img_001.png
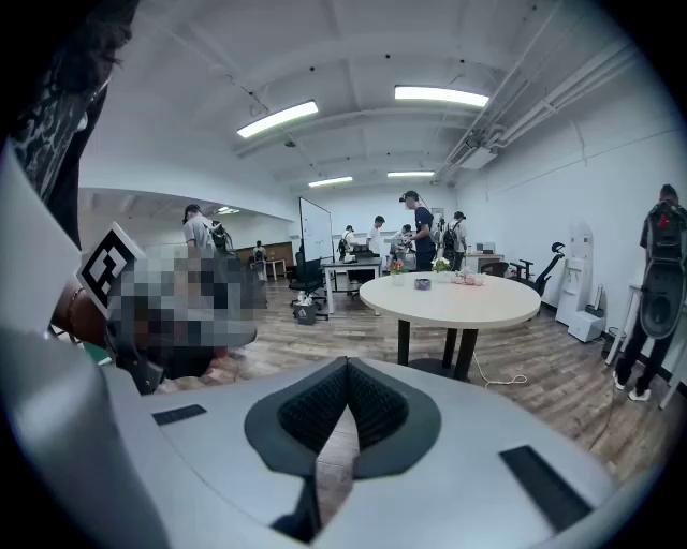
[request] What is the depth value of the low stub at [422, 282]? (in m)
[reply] 0.82
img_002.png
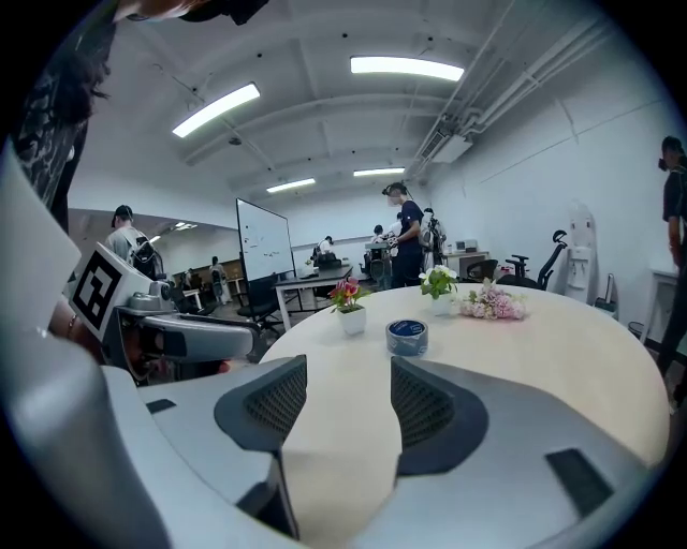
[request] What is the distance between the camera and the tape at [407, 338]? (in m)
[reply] 0.30
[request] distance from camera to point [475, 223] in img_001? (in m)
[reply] 3.75
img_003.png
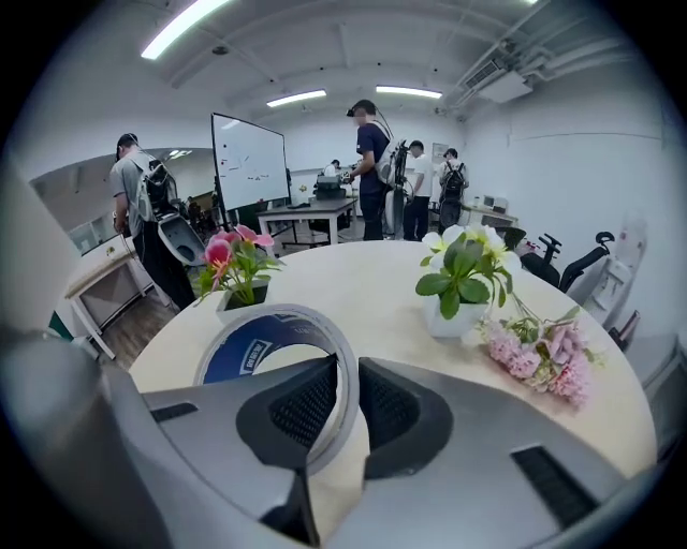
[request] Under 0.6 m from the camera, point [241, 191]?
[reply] No
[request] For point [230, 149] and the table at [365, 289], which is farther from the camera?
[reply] point [230, 149]
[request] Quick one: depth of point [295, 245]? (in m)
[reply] 2.72
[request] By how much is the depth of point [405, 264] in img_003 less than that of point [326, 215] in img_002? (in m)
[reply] 4.40
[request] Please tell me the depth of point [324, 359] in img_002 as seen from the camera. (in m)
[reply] 0.34
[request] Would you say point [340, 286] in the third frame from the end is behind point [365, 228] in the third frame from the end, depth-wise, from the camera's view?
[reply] No
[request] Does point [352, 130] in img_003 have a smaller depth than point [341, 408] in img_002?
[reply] No
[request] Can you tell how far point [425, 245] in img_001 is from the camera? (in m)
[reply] 2.13
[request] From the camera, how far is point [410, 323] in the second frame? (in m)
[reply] 0.37
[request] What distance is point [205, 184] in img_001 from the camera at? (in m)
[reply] 2.36
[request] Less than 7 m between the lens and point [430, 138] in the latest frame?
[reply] Yes
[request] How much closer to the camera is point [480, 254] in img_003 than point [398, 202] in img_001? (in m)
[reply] 4.88
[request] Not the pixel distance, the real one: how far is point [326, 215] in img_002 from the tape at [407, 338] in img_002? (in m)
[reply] 5.01
